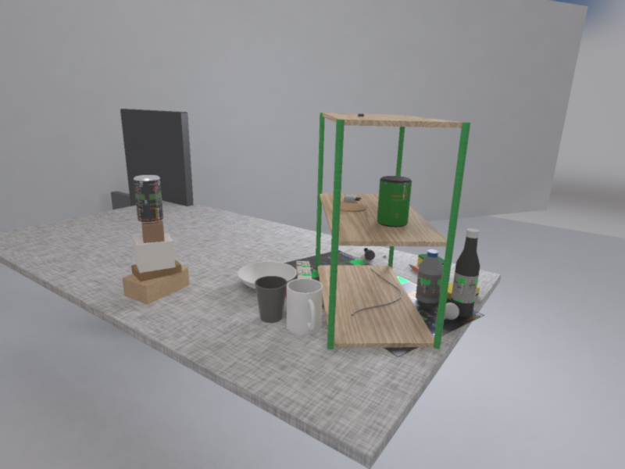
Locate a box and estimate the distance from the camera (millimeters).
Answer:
(155, 286), 1139 millimeters

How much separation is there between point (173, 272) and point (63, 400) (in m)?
1.229

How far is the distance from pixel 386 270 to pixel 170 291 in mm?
671

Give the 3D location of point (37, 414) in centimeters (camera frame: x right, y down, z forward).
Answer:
(-120.1, 78.8, 182.5)

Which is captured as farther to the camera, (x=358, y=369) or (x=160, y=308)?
(x=160, y=308)

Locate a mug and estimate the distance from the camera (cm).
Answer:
(304, 306), 98.2 cm

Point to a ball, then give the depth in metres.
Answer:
[451, 311], 1.066 metres

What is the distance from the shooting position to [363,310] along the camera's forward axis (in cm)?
109.9

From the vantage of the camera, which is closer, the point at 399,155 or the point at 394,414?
the point at 394,414

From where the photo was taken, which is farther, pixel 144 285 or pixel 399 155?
pixel 399 155

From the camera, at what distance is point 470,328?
262.3cm

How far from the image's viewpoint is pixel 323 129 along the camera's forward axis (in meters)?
1.256

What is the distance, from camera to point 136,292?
3.743ft

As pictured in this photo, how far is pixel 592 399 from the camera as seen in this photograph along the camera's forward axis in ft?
6.595

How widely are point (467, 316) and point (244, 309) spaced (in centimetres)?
59.4

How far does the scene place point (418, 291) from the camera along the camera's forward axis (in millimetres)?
1186

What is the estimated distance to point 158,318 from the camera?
1060 millimetres

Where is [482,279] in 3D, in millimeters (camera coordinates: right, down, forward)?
(550, 145, 1351)

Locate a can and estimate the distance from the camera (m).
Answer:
(394, 201), 0.957 m

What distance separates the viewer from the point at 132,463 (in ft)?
5.224

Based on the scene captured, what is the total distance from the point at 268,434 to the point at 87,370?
104.9 centimetres
